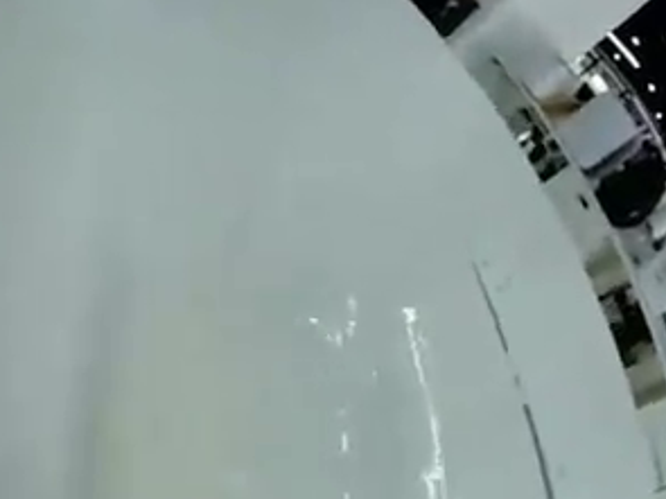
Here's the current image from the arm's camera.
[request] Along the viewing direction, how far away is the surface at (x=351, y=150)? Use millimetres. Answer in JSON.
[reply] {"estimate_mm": 422}
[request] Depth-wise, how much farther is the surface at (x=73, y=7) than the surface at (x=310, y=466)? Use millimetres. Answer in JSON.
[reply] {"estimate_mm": 62}
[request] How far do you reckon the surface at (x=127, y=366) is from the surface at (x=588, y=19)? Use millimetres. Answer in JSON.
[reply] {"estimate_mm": 3457}
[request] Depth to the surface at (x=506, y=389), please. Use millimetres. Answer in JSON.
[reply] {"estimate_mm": 404}
